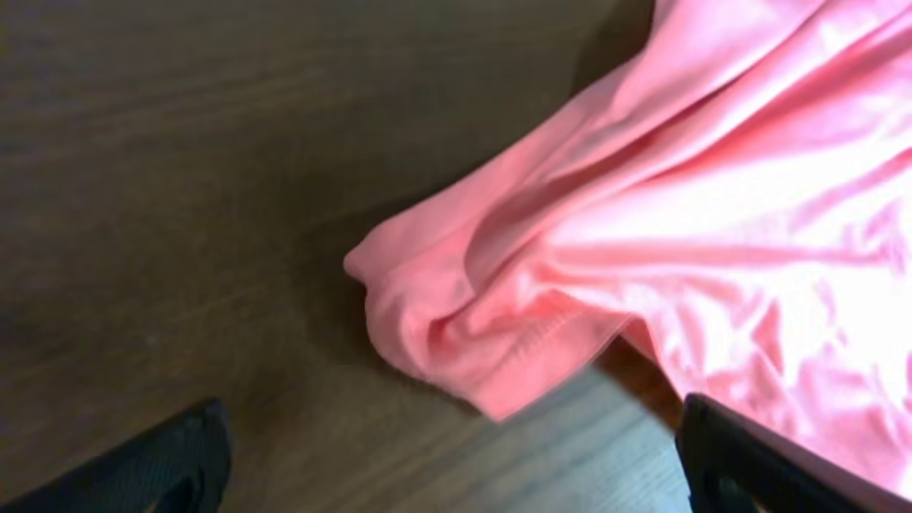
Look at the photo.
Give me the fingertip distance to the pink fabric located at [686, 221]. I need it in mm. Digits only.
170
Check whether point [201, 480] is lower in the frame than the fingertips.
yes
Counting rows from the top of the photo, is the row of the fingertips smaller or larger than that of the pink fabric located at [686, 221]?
larger
